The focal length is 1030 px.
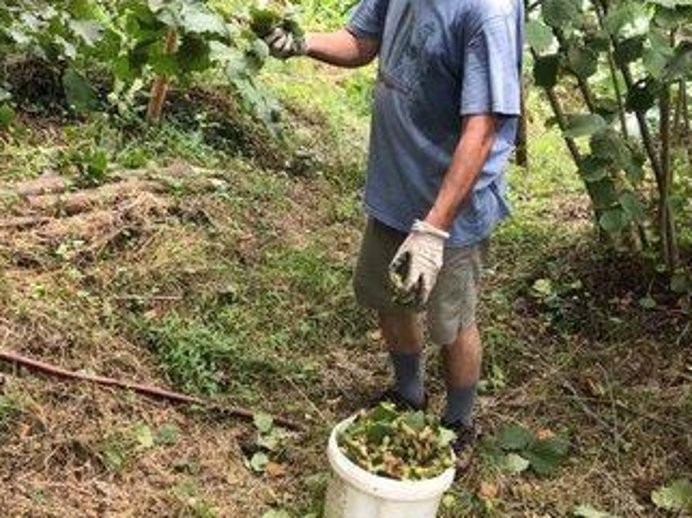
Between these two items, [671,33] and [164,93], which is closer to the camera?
[671,33]

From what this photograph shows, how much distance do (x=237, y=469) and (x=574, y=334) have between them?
1.58m

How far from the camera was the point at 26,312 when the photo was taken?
339 centimetres

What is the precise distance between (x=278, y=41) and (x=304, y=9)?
4.54 m

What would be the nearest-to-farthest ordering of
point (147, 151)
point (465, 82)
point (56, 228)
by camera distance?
point (465, 82) < point (56, 228) < point (147, 151)

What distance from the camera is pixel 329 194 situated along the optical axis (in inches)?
200

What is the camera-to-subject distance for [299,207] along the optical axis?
4.82m

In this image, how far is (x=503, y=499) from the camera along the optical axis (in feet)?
10.6

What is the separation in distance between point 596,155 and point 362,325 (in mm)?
1105

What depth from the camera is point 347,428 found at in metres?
2.82

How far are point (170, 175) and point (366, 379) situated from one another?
1500mm

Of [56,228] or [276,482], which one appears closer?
[276,482]

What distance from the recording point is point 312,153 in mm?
5491

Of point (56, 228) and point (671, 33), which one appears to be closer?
point (671, 33)

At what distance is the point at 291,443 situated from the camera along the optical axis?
3306mm

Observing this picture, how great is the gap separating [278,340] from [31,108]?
6.69 ft

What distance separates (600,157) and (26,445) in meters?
2.01

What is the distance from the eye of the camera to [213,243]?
4.20m

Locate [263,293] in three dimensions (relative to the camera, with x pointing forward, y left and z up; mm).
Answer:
(3984, 322, -131)

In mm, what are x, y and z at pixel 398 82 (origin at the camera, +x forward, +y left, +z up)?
(2872, -147, 495)

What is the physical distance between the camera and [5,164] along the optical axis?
14.2 ft

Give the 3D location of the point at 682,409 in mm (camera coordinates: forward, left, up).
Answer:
(3654, -1135, -503)

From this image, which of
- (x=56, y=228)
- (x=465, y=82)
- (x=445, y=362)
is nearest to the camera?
(x=465, y=82)
